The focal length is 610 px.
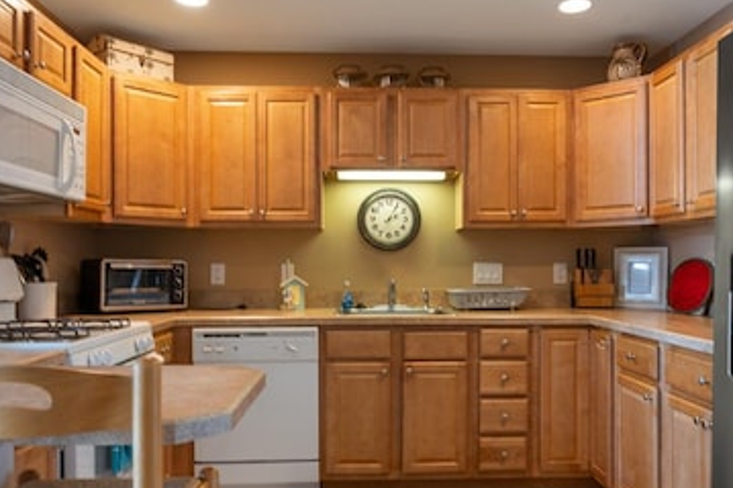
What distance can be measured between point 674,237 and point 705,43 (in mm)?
1128

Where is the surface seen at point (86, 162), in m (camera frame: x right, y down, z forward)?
(-1.29, -0.37, 2.90)

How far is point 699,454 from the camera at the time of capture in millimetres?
2042

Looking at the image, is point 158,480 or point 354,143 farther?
point 354,143

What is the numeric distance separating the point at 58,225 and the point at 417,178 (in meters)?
1.96

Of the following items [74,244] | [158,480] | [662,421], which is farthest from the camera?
[74,244]

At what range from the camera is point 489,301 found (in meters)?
3.41

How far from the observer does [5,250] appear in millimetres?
2692

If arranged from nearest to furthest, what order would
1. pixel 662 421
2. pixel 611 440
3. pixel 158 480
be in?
pixel 158 480, pixel 662 421, pixel 611 440

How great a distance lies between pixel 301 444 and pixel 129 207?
1481mm

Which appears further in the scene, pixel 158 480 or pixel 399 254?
pixel 399 254

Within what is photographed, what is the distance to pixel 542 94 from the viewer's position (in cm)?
344

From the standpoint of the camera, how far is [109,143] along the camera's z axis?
314 centimetres

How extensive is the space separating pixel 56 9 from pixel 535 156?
255cm

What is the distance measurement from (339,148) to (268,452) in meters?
1.64

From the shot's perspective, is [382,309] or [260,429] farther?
[382,309]

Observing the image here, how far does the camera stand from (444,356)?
3.05m

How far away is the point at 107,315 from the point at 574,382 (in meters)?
2.39

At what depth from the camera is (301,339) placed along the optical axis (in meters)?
3.03

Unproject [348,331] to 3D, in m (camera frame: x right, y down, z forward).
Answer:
(-0.09, 0.45, 3.05)

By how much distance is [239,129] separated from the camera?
339cm

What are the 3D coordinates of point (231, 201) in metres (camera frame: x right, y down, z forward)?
(-0.73, -0.22, 3.38)

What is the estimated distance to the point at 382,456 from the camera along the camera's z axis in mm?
2994
